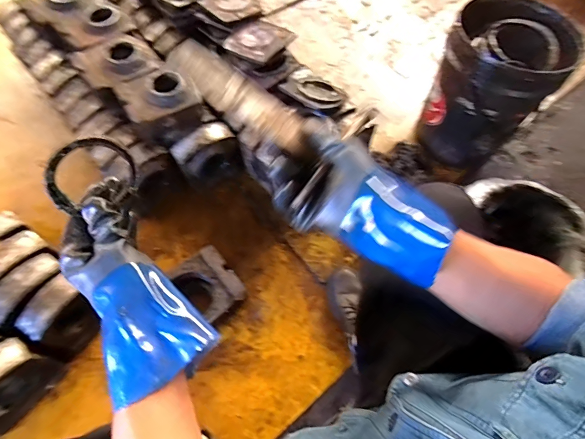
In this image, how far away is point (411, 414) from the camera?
33.4 cm

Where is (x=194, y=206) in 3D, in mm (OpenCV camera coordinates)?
(-289, -38, 1050)

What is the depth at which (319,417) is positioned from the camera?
806mm

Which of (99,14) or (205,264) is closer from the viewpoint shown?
(205,264)

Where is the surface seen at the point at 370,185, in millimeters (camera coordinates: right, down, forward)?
(78, -33, 357)

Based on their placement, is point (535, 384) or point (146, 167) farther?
point (146, 167)

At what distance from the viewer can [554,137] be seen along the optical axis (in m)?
1.24

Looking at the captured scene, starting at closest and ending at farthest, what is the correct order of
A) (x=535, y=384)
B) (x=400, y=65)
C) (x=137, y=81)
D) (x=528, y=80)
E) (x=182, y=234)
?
(x=535, y=384)
(x=528, y=80)
(x=137, y=81)
(x=182, y=234)
(x=400, y=65)

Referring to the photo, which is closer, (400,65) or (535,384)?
(535,384)

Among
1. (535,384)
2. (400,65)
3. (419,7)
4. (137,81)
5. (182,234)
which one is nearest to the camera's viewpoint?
(535,384)

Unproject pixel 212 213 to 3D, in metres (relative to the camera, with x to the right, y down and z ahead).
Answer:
(-0.232, -0.016, 1.040)

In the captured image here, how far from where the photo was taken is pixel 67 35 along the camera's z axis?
3.233 feet

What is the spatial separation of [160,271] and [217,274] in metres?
0.49

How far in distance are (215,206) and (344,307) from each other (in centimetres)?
46.6

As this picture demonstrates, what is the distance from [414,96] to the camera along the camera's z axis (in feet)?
4.37

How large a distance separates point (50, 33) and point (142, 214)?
23.79 inches

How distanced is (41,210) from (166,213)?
1.120 ft

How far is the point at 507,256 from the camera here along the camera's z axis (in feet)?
1.25

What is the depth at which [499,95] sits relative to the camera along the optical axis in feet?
2.88

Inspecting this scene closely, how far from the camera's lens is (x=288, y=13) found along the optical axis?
1.50m

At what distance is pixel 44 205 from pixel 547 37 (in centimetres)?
143.5

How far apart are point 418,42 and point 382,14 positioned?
204 mm

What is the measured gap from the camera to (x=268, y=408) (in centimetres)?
82.1
